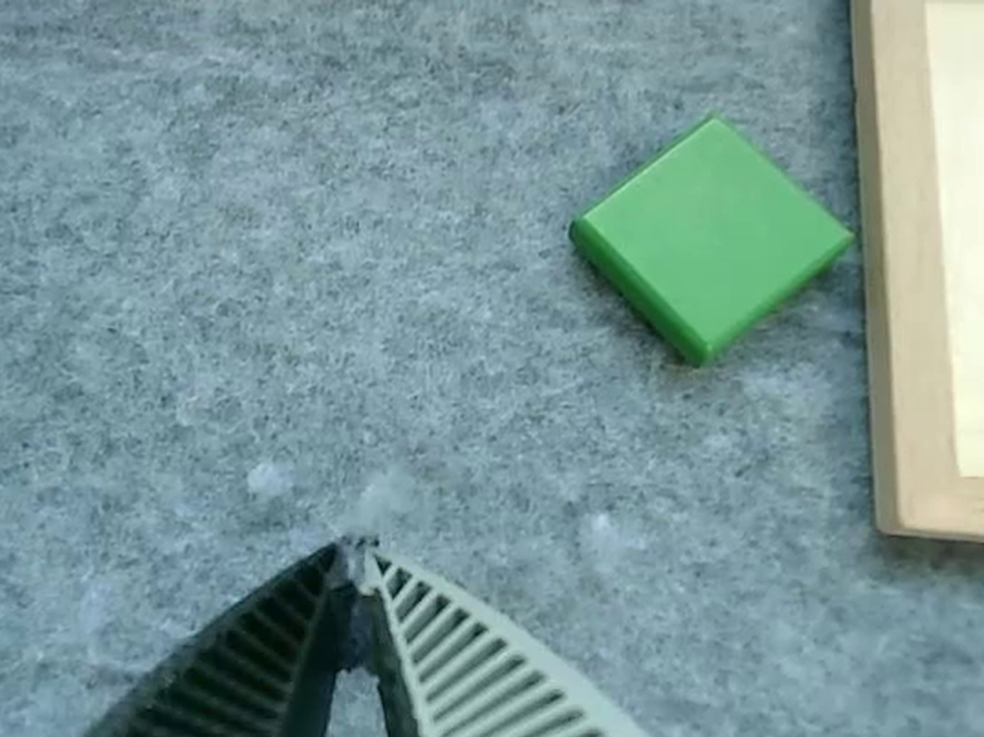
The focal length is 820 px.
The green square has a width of 3.5 cm.
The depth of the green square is 14.7 cm.
